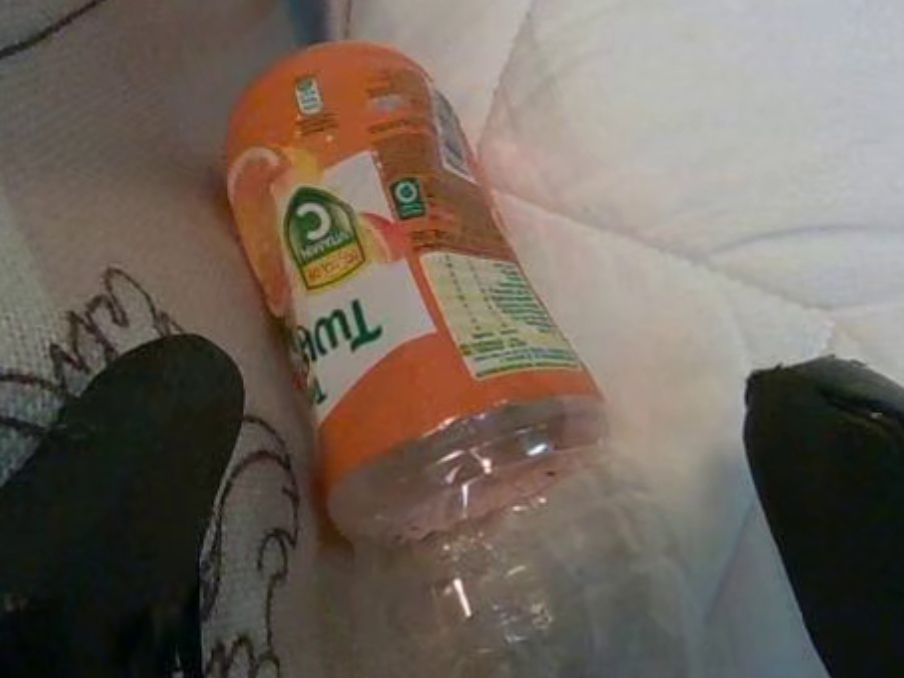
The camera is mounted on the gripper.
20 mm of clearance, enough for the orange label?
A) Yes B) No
B
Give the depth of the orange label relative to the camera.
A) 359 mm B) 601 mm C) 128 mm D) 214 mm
C
